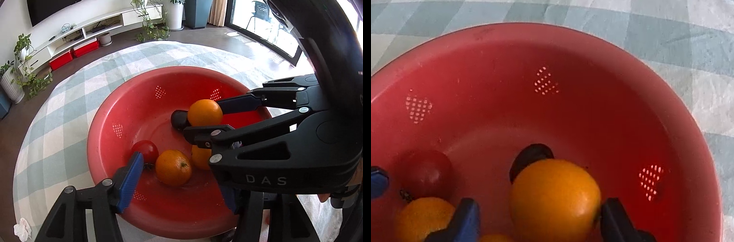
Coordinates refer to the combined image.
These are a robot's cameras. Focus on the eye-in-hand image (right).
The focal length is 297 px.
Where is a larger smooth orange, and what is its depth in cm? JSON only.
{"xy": [555, 209], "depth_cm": 10.6}
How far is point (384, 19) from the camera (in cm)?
28.1
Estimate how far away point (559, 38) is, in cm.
15.0
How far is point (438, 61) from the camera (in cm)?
15.9
